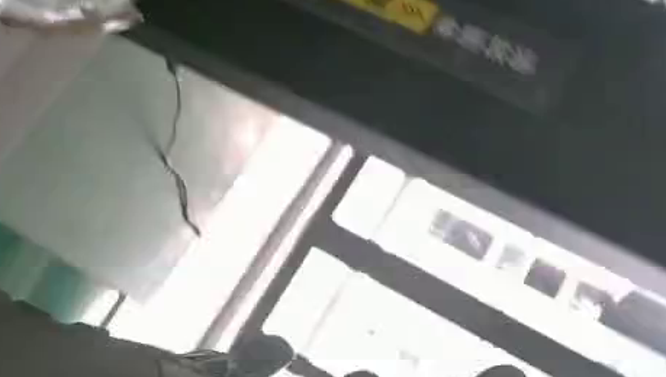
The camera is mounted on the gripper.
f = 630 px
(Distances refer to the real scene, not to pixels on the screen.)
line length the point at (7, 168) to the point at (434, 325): 2520 mm.
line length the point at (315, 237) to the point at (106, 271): 2430 mm.
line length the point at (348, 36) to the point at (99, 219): 322 mm.
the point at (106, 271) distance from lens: 625 mm.
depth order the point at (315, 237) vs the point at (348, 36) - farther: The point at (315, 237).
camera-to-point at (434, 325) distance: 2782 mm.
